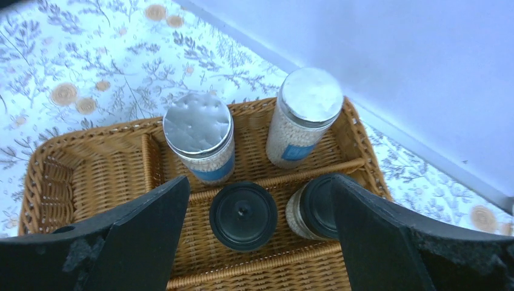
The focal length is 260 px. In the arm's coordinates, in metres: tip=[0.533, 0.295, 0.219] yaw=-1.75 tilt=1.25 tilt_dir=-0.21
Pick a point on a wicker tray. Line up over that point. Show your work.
Wicker tray: at (91, 170)
Spot straight below the gripper: (251, 206)
Offset right in the picture ≈ -0.207 m
Offset up in the picture ≈ 0.062 m
Picture right, in the arm's axes = (cos(yaw), sin(yaw)) = (cos(-1.75), sin(-1.75)) = (-0.178, -0.984)
Picture up, in the arm's axes = (-sin(yaw), cos(yaw)) = (0.984, -0.178)
Move = offset right · picture right + offset up · picture up = -0.207 · (-0.178, -0.984) + 0.062 · (0.984, -0.178) = (0.098, 0.193) m
New position = tip + move = (0.533, 0.295) + (0.098, 0.193) = (0.631, 0.488) m
Length of the move = √(0.098² + 0.193²) = 0.216 m
Lined up before moving (within 0.02 m)? 0.216 ≥ 0.02, so no
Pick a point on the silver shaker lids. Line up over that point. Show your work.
Silver shaker lids: at (197, 121)
Spot straight below the gripper: (251, 206)
Offset right in the picture ≈ -0.047 m
Offset up in the picture ≈ 0.063 m
Picture right, in the arm's axes = (cos(yaw), sin(yaw)) = (cos(-1.75), sin(-1.75)) = (-0.178, -0.984)
Picture up, in the arm's axes = (-sin(yaw), cos(yaw)) = (0.984, -0.178)
Move = offset right · picture right + offset up · picture up = -0.047 · (-0.178, -0.984) + 0.063 · (0.984, -0.178) = (0.070, 0.035) m
New position = tip + move = (0.533, 0.295) + (0.070, 0.035) = (0.603, 0.330) m
Length of the move = √(0.070² + 0.035²) = 0.078 m
Lined up before moving (within 0.02 m)? 0.078 ≥ 0.02, so no
